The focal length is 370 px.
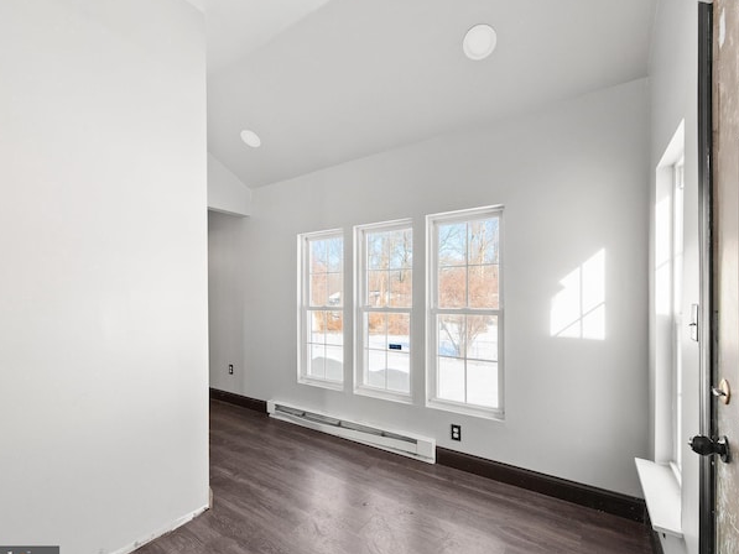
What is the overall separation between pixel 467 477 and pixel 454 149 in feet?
7.92

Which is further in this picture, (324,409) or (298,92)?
(324,409)

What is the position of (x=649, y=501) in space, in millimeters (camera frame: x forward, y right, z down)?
(1582, 1189, 958)

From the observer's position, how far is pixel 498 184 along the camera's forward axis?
2620 mm

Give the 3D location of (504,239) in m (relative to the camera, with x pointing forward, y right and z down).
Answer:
(2.60, 0.94, -0.26)

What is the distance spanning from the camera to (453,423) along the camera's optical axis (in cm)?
277

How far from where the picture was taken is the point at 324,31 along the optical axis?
91.9 inches

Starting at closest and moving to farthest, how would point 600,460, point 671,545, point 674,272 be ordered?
point 671,545 < point 674,272 < point 600,460

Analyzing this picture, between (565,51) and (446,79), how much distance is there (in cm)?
68

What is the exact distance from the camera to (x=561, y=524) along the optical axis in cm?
208

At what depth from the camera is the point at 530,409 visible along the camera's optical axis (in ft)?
8.08

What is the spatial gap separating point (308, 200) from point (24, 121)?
2.32m

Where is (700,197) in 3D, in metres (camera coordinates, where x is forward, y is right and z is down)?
(1.07, 0.93, -0.23)

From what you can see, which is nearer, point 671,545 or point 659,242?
point 671,545

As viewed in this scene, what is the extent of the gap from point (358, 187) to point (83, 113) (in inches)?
80.7

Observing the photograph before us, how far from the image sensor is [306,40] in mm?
2419

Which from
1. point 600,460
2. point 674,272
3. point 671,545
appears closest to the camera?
point 671,545

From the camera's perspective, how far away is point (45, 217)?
1.58 metres

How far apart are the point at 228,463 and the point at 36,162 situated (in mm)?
2340

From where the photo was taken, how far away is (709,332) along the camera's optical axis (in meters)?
0.99

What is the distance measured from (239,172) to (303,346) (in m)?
2.04

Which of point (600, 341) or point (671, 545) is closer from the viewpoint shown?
point (671, 545)

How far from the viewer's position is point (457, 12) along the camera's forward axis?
6.74 feet
